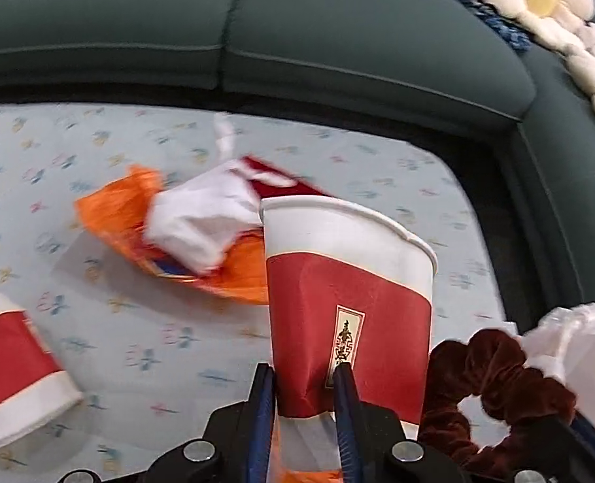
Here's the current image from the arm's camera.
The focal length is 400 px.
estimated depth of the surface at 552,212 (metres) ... 0.698
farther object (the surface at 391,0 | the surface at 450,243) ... surface at 391,0
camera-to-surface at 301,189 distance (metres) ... 0.296
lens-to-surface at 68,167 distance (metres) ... 0.306
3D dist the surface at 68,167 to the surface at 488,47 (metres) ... 0.875
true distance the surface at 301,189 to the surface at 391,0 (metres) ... 0.670
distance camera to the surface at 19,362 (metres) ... 0.189
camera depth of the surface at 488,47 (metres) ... 0.775
